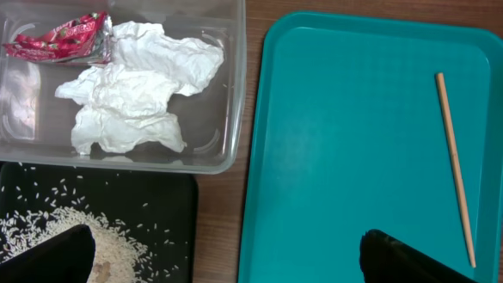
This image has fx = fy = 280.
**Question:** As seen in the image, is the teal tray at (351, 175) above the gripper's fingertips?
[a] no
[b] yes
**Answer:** b

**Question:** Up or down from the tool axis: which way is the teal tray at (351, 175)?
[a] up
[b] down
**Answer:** b

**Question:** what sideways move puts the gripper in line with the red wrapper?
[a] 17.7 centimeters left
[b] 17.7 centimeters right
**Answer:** a

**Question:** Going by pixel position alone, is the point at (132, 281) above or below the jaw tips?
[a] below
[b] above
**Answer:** a

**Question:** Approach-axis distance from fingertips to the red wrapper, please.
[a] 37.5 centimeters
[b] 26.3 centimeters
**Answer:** b

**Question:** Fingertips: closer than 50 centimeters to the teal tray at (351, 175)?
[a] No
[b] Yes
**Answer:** b

